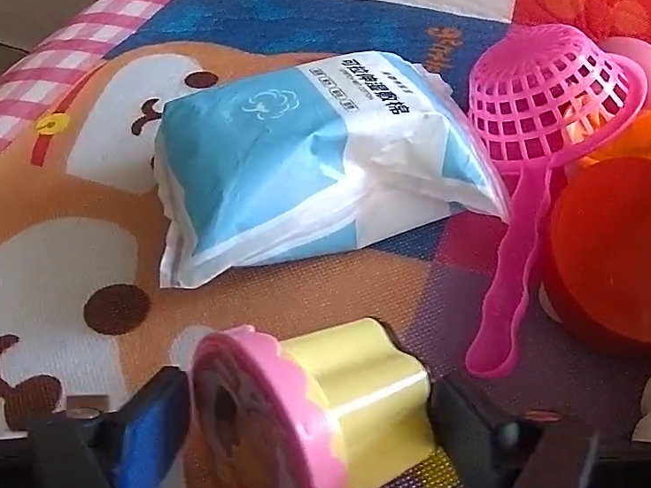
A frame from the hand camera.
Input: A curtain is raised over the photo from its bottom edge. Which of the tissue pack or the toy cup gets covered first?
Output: The toy cup.
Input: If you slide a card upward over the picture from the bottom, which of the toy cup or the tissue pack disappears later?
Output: The tissue pack.
